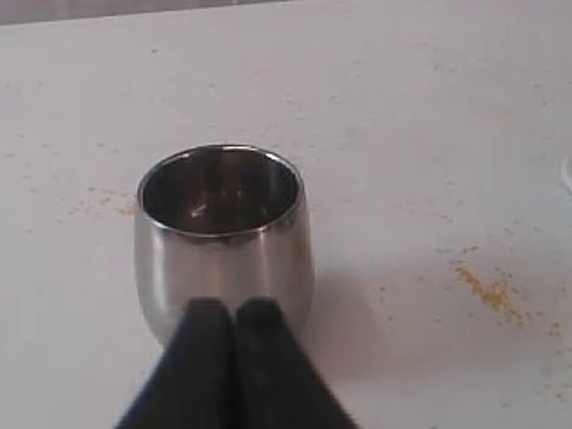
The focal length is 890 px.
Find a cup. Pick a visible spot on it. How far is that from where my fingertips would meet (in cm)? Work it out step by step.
Where the fingertips would meet: pixel (232, 364), depth ≈ 12.0 cm
Cup: pixel (219, 219), depth ≈ 38.7 cm
Forward = object depth − fingertip depth = 38.7 − 12.0 = 26.7 cm
Right of the fingertips ≈ -0.2 cm
Down from the fingertips ≈ 0.9 cm
Straight-line distance = √(forward² + right² + down²) = √(26.7² + (-0.2)² + 0.9²) = 26.7 cm
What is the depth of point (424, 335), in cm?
38.0
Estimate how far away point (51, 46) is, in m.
0.69
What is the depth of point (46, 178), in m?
0.51
